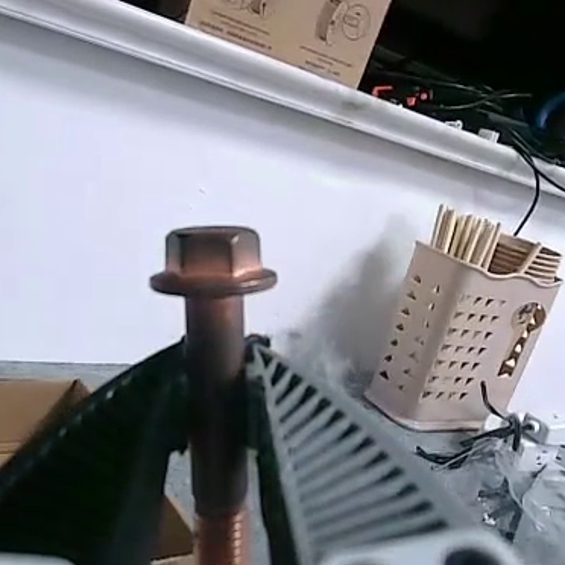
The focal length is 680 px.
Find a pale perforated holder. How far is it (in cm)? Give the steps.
Pixel: (467, 328)
Opposite edges: (432, 430), (486, 272)
Span in pixels = √((486 − 432)² + (430 − 272)²) = 167 px
Actual span ≈ 15.2 cm
Depth = focal length × actual span / span in pixels = 680 × 15.2 / 167 = 61.9 cm
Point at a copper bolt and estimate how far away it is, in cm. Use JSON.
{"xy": [213, 266], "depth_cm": 11.3}
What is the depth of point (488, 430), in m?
0.627
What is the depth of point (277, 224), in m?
0.591
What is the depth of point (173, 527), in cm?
30.7
